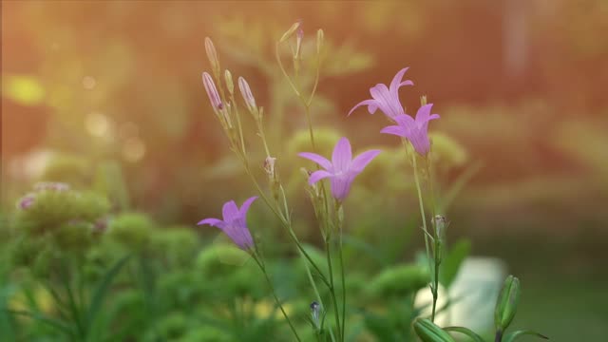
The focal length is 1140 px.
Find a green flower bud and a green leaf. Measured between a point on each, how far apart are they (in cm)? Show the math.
Green flower bud: pixel (506, 303), depth ≈ 46.7 cm
Green leaf: pixel (103, 291), depth ≈ 70.6 cm
Difference across the image ≈ 20.8 cm
Depth difference = 70.6 - 46.7 = 23.9 cm
Straight-line distance = √(difference across the image² + depth difference²) = √(20.8² + 23.9²) = 31.7 cm
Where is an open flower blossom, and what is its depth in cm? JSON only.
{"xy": [340, 167], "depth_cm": 47.0}
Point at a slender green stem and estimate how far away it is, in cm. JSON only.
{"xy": [436, 240], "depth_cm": 46.9}
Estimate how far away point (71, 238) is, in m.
0.696
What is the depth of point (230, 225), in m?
0.486
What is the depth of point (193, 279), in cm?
86.5
